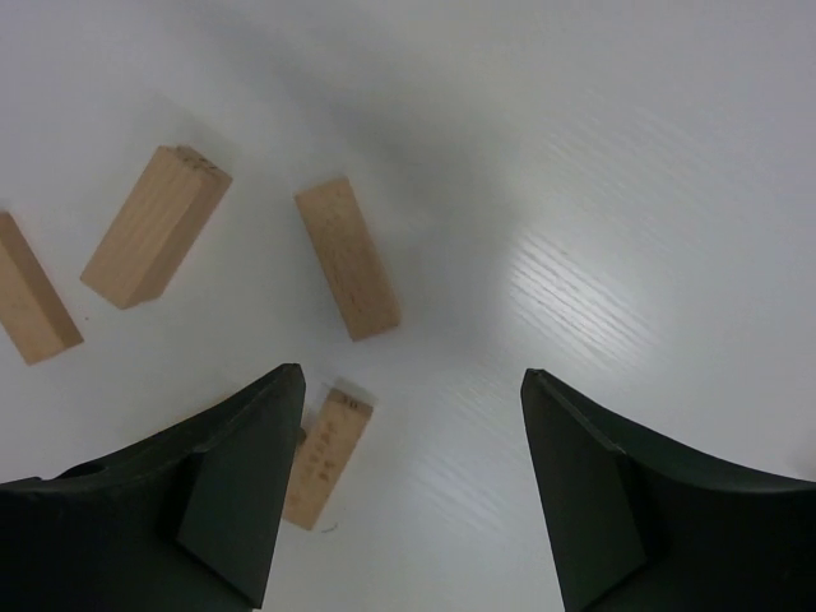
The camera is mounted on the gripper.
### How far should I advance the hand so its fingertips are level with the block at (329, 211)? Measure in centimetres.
10.5 cm

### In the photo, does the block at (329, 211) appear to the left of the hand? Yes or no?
yes

